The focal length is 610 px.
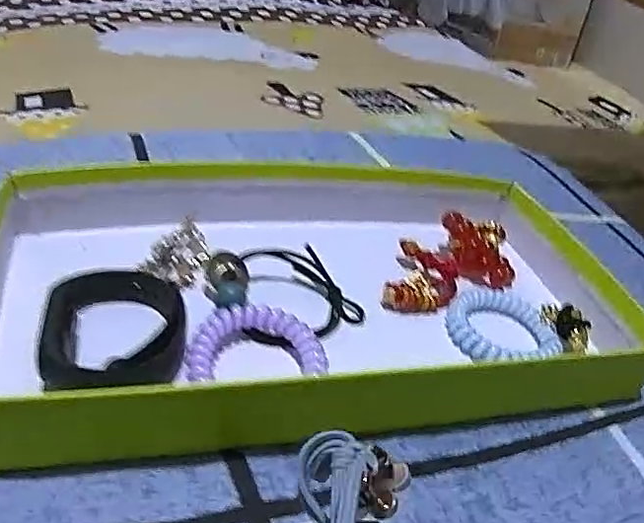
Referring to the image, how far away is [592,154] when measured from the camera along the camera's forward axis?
2.526 ft

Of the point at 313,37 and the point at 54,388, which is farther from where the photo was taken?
the point at 313,37

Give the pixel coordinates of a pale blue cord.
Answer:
(339, 494)

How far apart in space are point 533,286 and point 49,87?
621mm

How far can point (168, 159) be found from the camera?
363 mm

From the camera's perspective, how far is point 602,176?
0.720m

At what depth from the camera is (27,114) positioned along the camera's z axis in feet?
1.941

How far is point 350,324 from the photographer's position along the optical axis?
255 millimetres

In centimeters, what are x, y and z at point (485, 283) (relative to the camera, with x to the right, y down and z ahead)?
(8.3, 1.0, 30.2)

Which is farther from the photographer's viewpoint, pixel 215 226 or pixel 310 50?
pixel 310 50

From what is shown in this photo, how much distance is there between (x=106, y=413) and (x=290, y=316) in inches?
3.55

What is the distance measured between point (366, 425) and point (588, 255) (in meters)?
0.167

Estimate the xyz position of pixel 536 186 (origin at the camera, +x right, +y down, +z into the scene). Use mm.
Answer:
(162, -61, 442)

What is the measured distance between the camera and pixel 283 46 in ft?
3.281

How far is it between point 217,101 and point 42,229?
1.474 feet

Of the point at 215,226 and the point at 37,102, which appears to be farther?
the point at 37,102

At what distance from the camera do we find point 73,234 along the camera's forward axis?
0.925 feet

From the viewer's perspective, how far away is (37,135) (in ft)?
1.788

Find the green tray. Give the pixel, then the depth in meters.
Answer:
[248, 428], 0.182 meters
